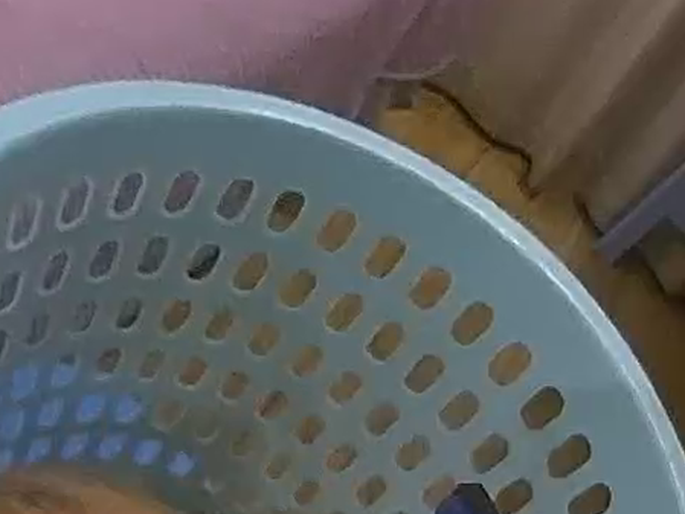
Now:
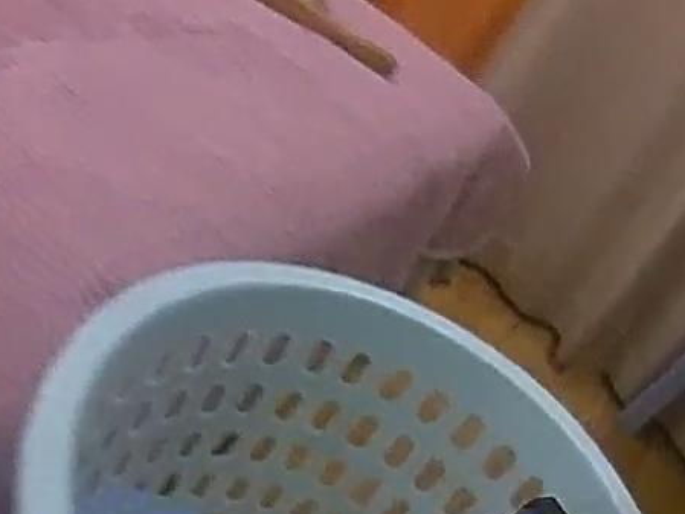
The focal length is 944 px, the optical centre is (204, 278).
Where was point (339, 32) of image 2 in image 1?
out of view
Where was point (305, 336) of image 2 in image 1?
[217, 173]
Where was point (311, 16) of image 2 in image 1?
out of view
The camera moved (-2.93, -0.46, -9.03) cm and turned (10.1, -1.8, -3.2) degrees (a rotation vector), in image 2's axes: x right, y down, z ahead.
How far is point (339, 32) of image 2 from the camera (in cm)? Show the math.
Same point in image 1: out of view, so can't triangulate
Depth by eye ~ 108.9 cm
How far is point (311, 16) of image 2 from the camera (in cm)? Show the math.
Same point in image 1: out of view, so can't triangulate
Depth by eye ~ 108.7 cm
